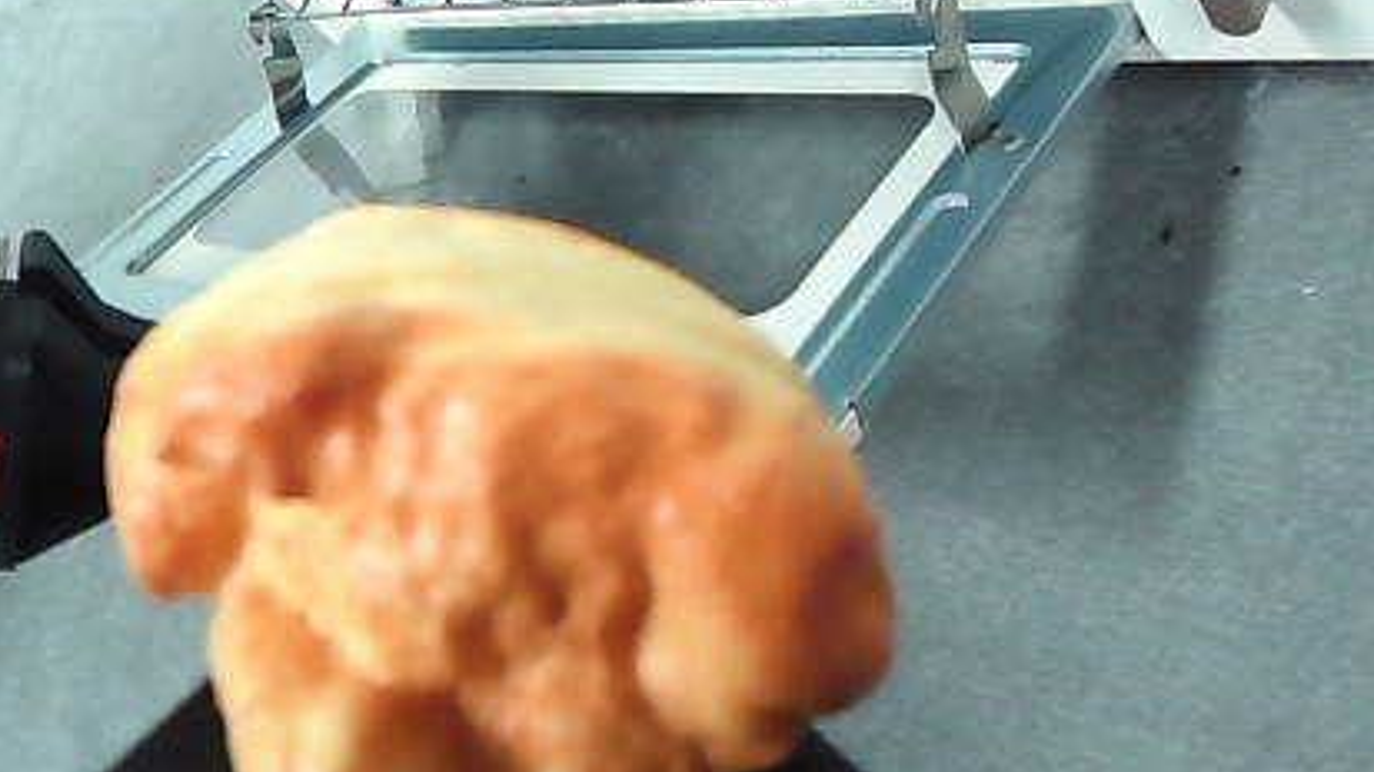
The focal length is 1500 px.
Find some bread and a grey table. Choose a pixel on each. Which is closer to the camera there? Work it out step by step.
Bread: pixel (497, 577), depth ≈ 7.8 cm
Grey table: pixel (1245, 577), depth ≈ 31.5 cm
Comparison: 7.8 < 31.5
Closer to the camera: bread
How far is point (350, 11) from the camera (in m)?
0.543
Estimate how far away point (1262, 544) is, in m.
0.317
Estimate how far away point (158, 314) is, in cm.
49.7
